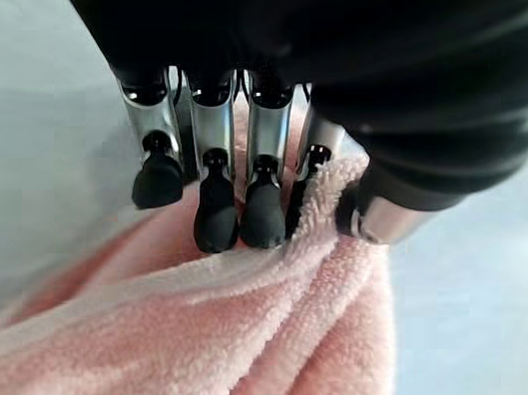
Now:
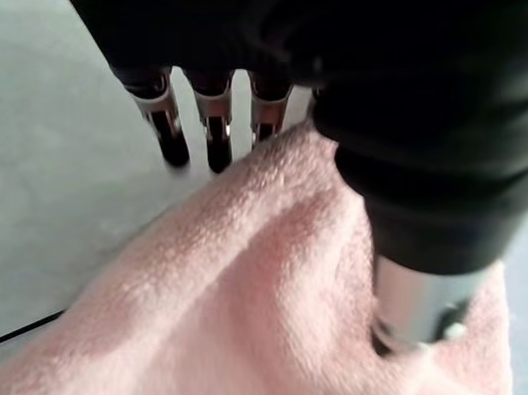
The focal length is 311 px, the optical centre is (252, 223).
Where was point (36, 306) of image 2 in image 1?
out of view
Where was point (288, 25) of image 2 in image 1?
on the gripper
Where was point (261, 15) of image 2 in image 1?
on the gripper
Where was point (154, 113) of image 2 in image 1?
on the gripper
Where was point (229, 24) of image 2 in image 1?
on the gripper
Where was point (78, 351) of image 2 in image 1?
out of view
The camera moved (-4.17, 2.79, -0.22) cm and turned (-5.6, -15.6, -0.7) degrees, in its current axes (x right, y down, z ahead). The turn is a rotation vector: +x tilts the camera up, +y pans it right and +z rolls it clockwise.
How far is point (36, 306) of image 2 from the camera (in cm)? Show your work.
Match in image 1: out of view, so can't triangulate
Estimated depth ≈ 21.4 cm
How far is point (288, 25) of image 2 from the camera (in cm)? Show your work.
Match in image 1: it moves with the camera, so can't triangulate
Estimated depth ≈ 5.9 cm
